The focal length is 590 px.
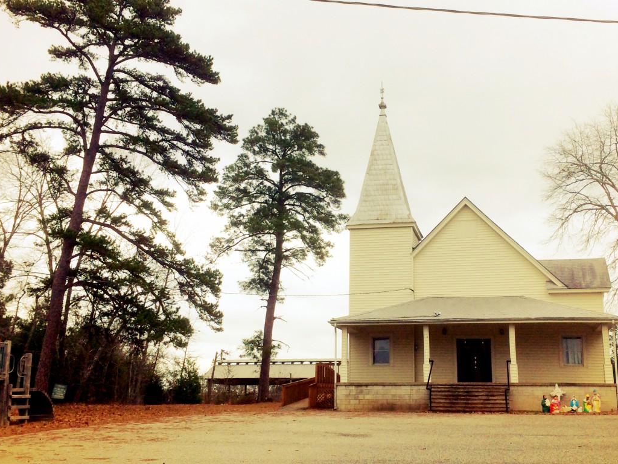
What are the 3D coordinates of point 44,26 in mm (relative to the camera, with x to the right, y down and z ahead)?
(-7538, -5861, 17246)

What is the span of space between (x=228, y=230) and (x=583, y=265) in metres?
15.0

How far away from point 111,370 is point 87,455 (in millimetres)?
22467

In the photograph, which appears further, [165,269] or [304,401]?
[165,269]

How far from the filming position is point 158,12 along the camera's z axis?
1839 cm

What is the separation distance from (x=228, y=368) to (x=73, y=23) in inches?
1198

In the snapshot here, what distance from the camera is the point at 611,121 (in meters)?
16.5

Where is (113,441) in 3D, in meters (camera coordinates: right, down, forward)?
(-3.35, 3.60, 10.29)

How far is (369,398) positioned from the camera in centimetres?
1849

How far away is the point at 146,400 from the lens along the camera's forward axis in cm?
2620

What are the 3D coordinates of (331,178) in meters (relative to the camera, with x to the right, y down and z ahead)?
(1.03, -2.41, 26.59)

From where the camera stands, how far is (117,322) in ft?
79.1

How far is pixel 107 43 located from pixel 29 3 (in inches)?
94.7

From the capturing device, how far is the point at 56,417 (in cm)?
1555

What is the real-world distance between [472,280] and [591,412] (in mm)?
6767

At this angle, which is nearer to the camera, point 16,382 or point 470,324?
point 16,382

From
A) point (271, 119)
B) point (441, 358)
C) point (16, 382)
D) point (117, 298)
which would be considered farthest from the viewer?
point (271, 119)

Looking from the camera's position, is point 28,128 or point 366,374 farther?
point 366,374

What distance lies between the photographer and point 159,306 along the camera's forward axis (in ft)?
59.7

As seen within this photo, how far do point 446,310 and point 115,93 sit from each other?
12.9m

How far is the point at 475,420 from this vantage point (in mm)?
13585

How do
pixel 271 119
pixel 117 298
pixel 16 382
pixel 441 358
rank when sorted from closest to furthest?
pixel 16 382
pixel 117 298
pixel 441 358
pixel 271 119

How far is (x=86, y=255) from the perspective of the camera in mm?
17729
